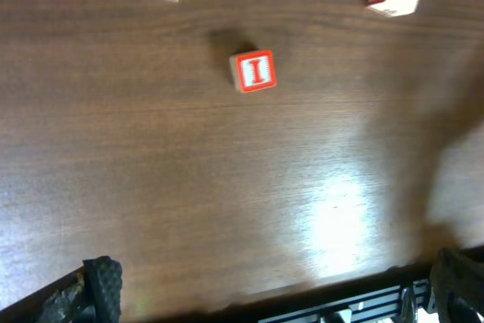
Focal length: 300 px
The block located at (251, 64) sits 7.4in from the gripper's fingertips.
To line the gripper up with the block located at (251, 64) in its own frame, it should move 0.5in left and 1.5in up.
